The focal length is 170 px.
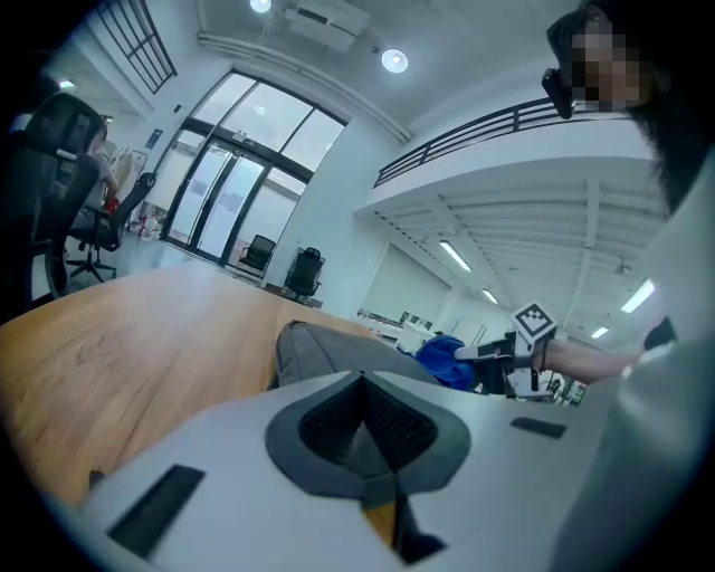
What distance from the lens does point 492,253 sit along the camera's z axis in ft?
9.121

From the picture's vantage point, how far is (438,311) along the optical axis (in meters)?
5.795

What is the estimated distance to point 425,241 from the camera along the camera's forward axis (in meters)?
4.057

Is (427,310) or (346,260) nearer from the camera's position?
(346,260)

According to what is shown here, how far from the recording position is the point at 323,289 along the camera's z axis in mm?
3846

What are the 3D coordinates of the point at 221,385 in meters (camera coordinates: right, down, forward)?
(-0.230, 0.165, 0.211)

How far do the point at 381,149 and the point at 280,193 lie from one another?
2782 mm

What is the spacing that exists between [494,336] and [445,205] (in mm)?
5068

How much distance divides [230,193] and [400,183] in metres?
3.444

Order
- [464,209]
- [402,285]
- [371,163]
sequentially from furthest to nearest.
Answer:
[402,285] → [371,163] → [464,209]

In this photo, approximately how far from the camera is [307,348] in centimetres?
26.4

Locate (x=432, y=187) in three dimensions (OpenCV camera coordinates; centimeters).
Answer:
(89.5, -122.8, 180.0)

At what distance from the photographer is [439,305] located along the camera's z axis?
574.6cm

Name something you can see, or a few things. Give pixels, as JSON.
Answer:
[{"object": "glass doors", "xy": [229, 202]}]

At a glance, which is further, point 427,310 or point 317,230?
point 427,310

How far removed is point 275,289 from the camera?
11.000 feet

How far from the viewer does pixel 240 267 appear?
3184mm

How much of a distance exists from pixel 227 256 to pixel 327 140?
141.53 inches
